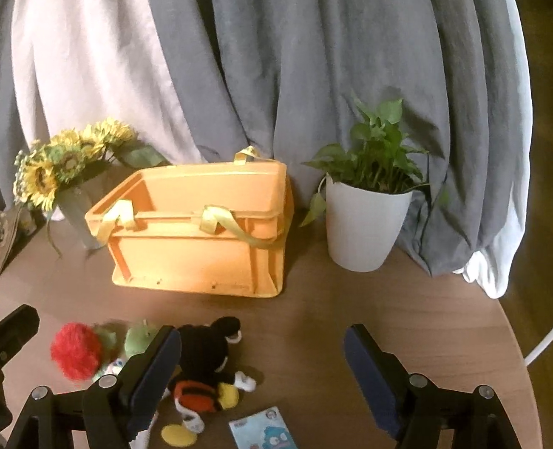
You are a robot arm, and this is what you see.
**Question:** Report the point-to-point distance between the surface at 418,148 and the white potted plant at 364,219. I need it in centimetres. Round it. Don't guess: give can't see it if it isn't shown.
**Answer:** 18 cm

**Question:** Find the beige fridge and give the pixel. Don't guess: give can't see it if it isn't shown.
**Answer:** can't see it

